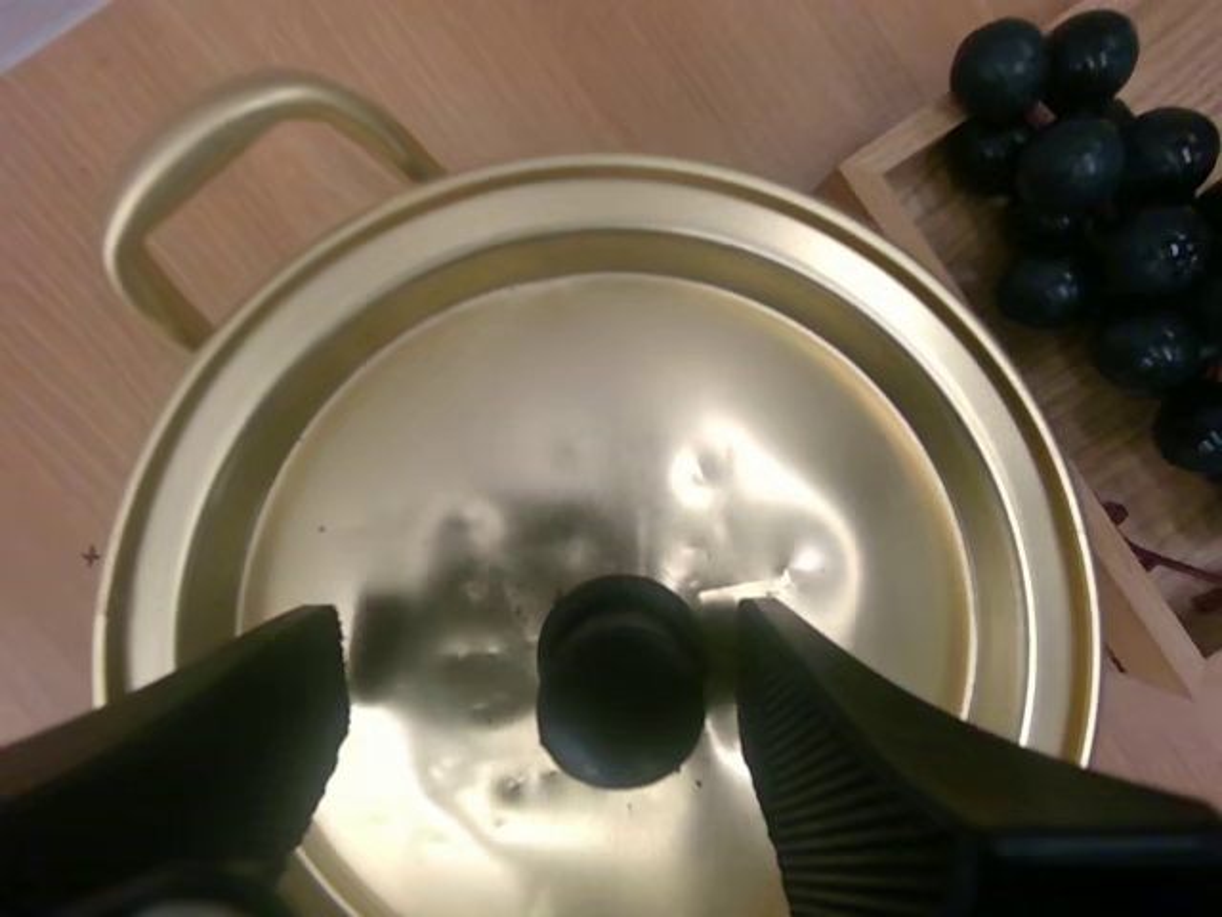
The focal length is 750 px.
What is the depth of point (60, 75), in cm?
19.3
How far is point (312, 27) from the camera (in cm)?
19.7
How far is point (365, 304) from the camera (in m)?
0.12
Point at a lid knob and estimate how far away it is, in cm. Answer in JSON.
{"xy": [615, 681], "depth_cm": 10.6}
